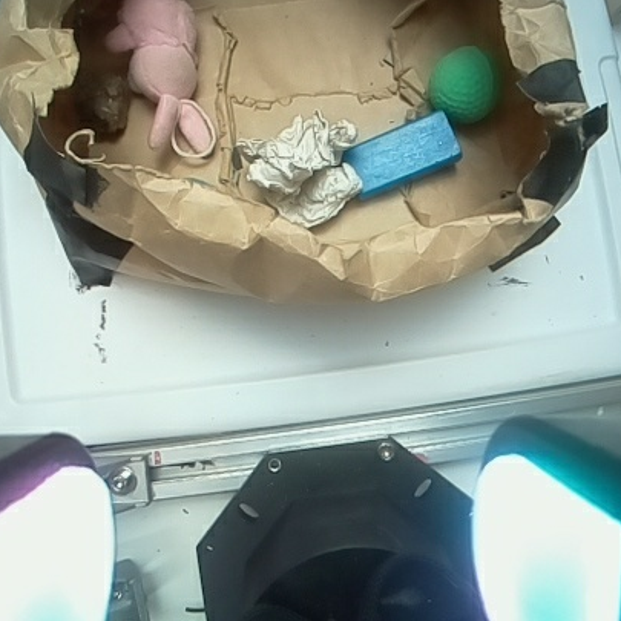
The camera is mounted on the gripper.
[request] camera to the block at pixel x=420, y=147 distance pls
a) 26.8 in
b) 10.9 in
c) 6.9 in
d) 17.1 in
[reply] b)
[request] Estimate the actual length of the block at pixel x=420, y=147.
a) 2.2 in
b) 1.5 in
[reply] a)
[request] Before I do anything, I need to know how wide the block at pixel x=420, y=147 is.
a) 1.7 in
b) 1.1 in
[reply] b)
